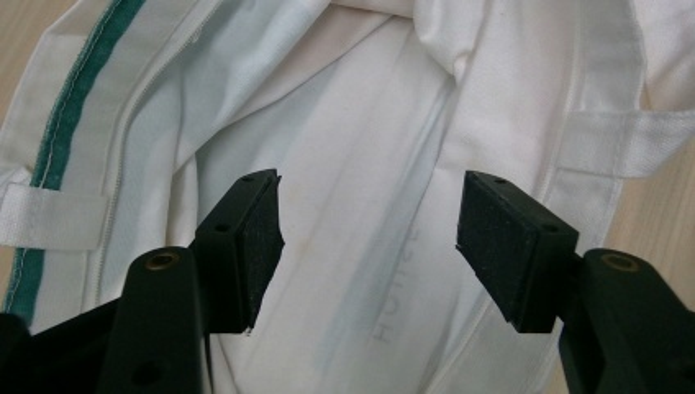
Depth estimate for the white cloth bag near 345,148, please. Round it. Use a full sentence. Along the camera's viewing axis, the white cloth bag near 345,148 is 20 cm out.
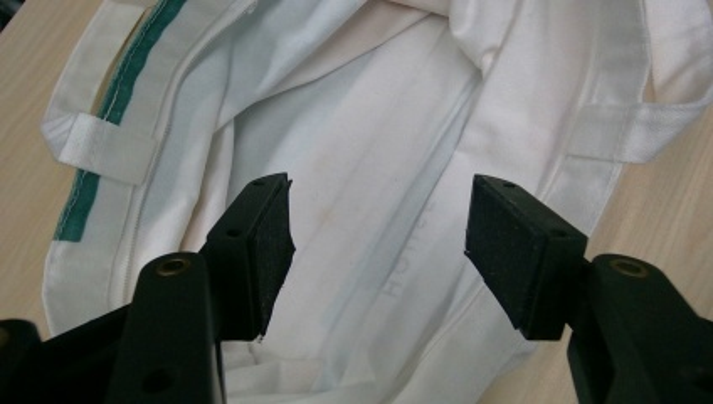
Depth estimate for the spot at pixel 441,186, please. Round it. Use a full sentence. Along the camera's viewing axis, the spot at pixel 441,186 is 19 cm out.
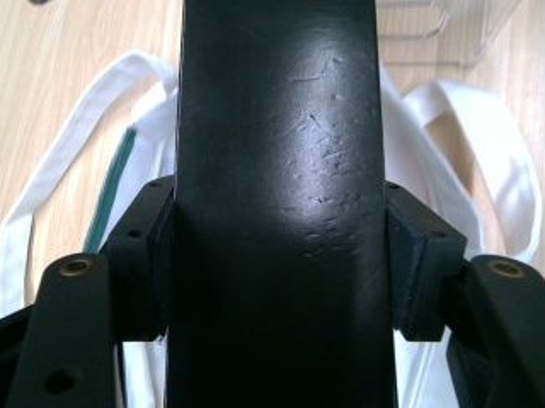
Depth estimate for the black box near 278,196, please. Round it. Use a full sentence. Along the camera's viewing axis, the black box near 278,196 is 9 cm out.
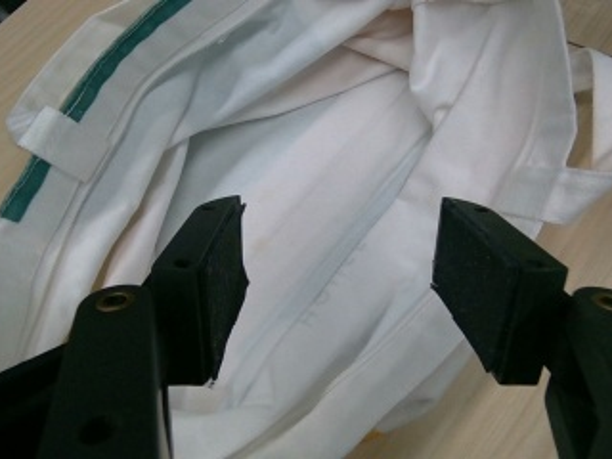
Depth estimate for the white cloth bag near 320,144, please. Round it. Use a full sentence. Along the camera's viewing axis, the white cloth bag near 320,144 is 26 cm out.
